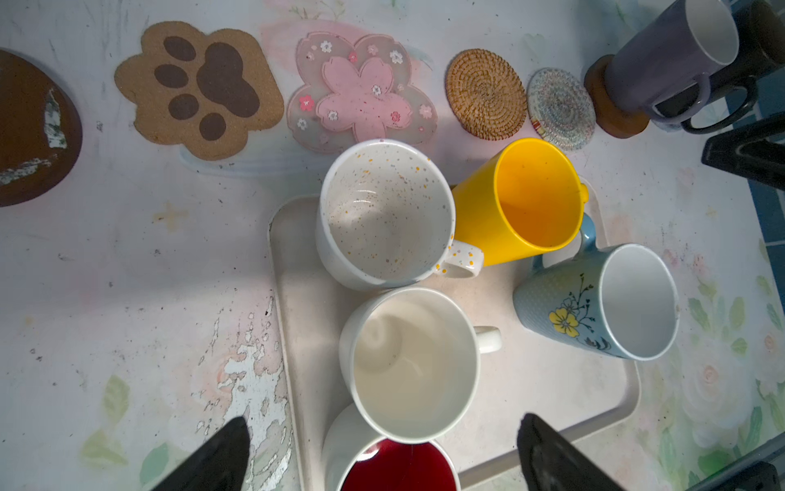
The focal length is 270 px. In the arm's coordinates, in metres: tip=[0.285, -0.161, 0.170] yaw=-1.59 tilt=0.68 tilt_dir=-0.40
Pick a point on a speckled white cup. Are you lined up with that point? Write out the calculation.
Speckled white cup: pixel (385, 213)
Spot straight below the gripper: (354, 376)
Gap right in the image ≈ 0.044 m
Gap up in the image ≈ 0.117 m
Image right, in the arm's axes = (cos(yaw), sin(yaw)) = (cos(-1.59), sin(-1.59)) = (-0.019, -1.000)
Image up, in the arm's axes = (-sin(yaw), cos(yaw)) = (1.000, -0.019)
Move = gap right · image right + gap up · image up = 0.044 · (-0.019, -1.000) + 0.117 · (1.000, -0.019) = (0.116, -0.046) m
Target = tip + move = (0.285, -0.161) + (0.116, -0.046) = (0.401, -0.207) m
Length of the move = √(0.116² + (-0.046)²) = 0.125 m
Lined up (within 0.02 m)? 0.125 ≥ 0.02, so no
